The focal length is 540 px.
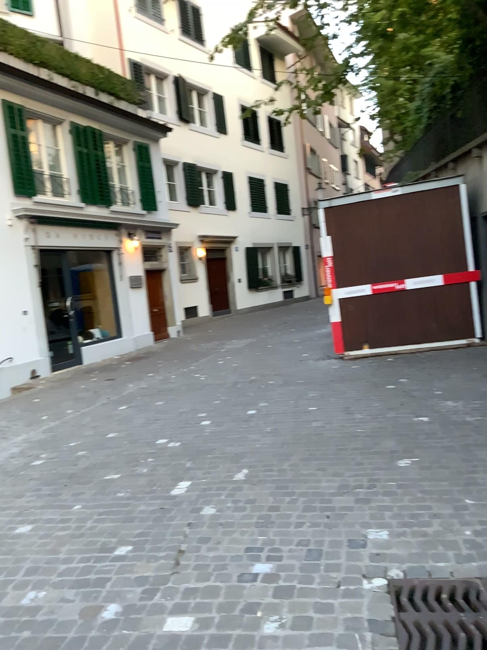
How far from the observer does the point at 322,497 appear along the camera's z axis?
130 inches

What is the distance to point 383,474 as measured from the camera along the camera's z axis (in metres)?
3.53

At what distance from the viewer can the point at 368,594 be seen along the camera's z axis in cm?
230

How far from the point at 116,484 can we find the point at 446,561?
7.81 feet

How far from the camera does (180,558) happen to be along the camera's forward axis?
2.77m

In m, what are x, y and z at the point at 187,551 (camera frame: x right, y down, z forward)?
(-0.29, 1.22, 2.83)

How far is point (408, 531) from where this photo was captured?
9.12 ft

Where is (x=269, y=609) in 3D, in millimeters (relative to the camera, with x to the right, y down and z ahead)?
(111, 1225, 2273)

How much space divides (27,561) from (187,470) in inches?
55.5

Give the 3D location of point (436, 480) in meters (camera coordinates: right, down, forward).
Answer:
(1.20, 1.00, 3.33)

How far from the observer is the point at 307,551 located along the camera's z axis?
2.69 metres

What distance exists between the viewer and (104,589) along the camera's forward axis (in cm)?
259

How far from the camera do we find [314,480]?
360 centimetres

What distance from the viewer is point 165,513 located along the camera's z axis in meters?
3.35
